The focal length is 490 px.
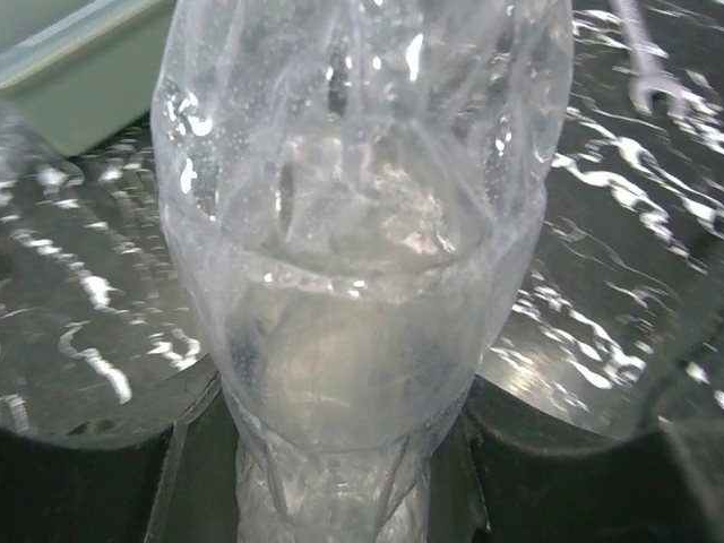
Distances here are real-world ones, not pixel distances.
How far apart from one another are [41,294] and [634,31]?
0.573 m

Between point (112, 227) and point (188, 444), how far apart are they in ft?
1.164

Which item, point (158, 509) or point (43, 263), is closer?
point (158, 509)

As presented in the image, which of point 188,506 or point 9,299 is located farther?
point 9,299

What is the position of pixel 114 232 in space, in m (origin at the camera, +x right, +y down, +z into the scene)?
(-0.195, -0.031, 0.377)

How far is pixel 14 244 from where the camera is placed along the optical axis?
36.8 centimetres

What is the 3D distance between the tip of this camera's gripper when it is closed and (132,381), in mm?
251

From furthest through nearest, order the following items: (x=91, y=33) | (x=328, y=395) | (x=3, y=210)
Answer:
(x=3, y=210) > (x=91, y=33) > (x=328, y=395)

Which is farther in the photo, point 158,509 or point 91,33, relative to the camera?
point 91,33

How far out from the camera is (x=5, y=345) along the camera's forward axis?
0.341 m

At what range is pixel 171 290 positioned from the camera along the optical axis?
36.3 cm

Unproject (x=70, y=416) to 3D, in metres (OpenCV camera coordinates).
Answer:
(-0.203, 0.101, 0.328)

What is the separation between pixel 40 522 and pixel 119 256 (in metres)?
0.366

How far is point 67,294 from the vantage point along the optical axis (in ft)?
1.172

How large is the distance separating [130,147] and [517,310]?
34.2 centimetres

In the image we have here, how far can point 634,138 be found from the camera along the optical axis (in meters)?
0.437

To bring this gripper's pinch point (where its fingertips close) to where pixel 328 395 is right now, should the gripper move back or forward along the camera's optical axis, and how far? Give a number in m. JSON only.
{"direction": "back", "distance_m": 0.091}

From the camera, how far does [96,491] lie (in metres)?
0.050

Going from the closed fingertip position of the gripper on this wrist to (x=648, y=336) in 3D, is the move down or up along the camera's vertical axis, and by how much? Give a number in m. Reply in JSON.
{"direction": "down", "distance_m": 0.030}

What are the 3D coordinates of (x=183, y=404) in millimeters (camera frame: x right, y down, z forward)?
(-31, 23, 85)

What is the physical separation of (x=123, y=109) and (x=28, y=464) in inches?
15.97

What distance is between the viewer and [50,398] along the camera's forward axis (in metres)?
0.331

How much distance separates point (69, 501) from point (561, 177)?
43.4 cm

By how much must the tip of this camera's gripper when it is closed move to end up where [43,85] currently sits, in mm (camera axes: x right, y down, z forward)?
(-201, -142, 162)

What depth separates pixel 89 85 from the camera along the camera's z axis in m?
0.339

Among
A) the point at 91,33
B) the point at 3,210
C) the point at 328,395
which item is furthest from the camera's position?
the point at 3,210

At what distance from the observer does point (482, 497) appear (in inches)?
2.69
